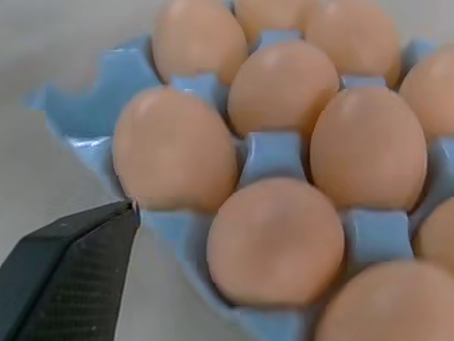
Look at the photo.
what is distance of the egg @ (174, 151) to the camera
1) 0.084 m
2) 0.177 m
2

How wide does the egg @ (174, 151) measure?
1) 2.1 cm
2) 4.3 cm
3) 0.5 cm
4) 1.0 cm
2

